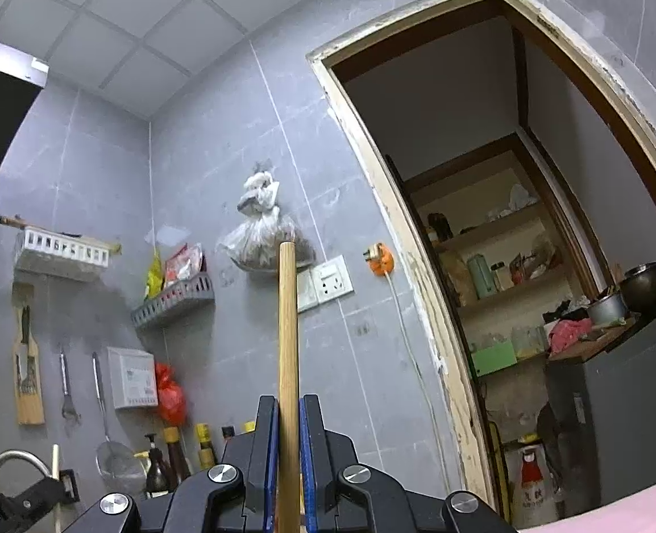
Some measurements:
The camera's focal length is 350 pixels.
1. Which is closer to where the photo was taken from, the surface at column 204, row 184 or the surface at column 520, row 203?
surface at column 204, row 184
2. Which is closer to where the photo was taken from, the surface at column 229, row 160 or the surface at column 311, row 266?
surface at column 311, row 266
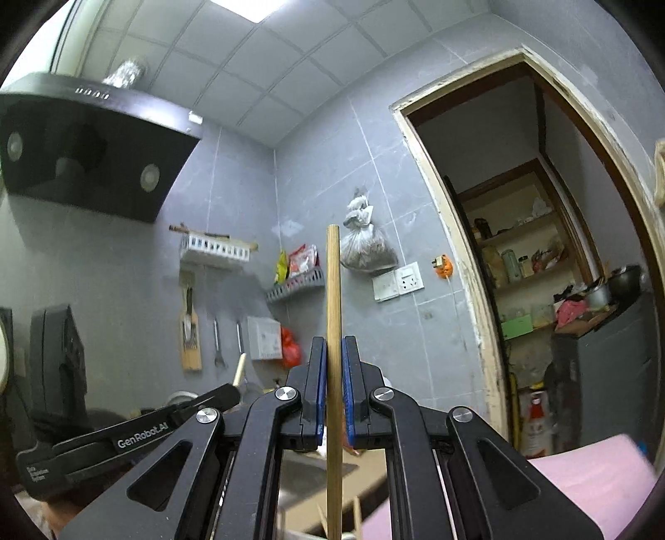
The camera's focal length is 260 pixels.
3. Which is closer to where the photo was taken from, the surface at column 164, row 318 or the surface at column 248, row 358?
surface at column 164, row 318
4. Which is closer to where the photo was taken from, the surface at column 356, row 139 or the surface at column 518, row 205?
surface at column 356, row 139
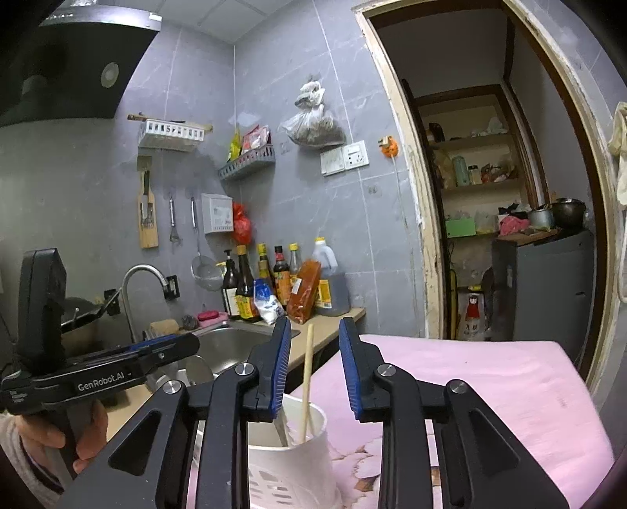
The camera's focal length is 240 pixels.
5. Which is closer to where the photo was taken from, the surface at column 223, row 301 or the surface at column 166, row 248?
surface at column 166, row 248
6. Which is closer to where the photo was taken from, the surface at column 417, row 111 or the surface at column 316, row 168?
surface at column 316, row 168
